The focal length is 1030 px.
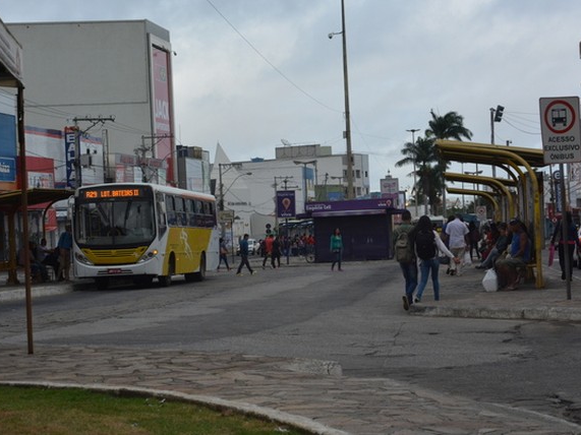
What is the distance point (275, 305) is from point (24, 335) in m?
6.91

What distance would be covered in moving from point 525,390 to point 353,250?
47536mm

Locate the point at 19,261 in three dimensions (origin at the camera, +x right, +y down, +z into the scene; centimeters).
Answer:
(-905, 148, 3458)

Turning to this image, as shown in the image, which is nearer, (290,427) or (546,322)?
(290,427)

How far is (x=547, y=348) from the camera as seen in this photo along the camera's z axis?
12.5 m

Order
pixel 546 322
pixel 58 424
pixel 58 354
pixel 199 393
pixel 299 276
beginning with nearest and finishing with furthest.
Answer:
pixel 58 424 < pixel 199 393 < pixel 58 354 < pixel 546 322 < pixel 299 276

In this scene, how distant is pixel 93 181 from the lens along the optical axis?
73.8 metres

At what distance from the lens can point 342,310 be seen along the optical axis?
19.7 metres

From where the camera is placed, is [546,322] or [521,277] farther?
[521,277]

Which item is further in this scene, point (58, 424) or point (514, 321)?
point (514, 321)

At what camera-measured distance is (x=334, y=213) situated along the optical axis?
55738mm

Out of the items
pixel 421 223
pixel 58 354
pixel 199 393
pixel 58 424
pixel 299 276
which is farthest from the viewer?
pixel 299 276

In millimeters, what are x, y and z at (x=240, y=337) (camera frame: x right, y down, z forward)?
(-716, 1732, 14832)

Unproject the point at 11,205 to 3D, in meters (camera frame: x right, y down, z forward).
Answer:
(-8.95, -0.38, 33.21)

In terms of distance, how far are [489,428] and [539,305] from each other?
9656 millimetres

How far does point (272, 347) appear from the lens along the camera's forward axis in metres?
13.6

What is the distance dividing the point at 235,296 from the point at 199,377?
15429mm

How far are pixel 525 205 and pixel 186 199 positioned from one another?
48.1ft

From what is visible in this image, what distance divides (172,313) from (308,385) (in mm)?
10772

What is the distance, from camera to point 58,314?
20.8 metres

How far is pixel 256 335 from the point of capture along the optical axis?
1509cm

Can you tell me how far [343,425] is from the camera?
7557 mm

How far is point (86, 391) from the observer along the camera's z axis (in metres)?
8.88
